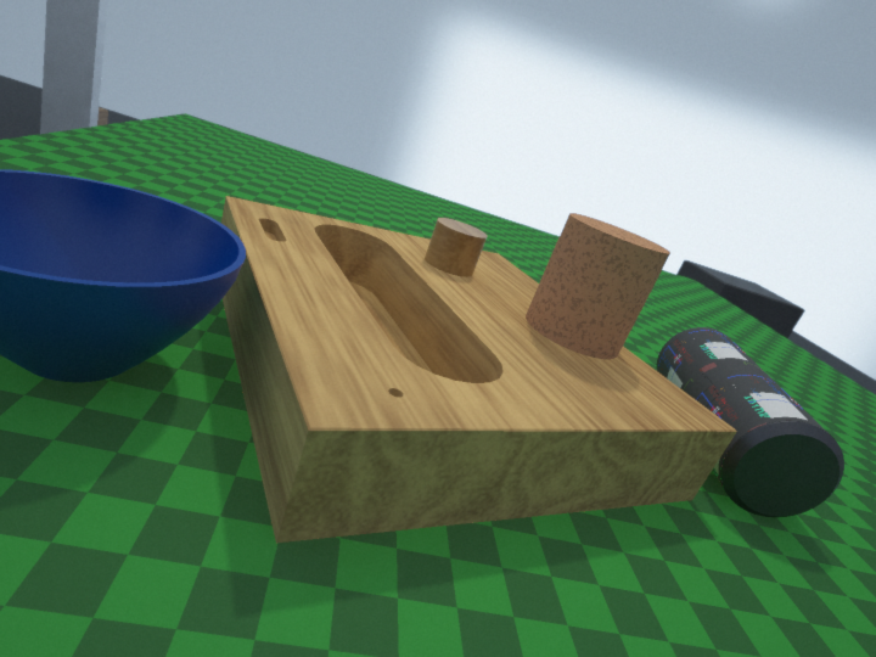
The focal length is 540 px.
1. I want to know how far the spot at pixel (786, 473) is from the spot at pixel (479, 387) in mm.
162
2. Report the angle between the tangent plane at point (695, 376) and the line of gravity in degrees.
18
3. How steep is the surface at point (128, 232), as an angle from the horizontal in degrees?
63
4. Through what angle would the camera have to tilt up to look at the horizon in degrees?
22
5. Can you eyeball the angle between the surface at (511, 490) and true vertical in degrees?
0
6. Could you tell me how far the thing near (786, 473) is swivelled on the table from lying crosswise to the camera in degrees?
82
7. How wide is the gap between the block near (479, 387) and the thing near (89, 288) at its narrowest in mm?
9
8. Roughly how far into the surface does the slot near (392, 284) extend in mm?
34
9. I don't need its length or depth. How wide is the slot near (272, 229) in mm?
10
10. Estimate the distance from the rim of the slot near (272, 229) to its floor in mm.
7
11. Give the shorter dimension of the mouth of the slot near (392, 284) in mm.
48
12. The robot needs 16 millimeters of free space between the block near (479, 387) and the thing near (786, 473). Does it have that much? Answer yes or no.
no
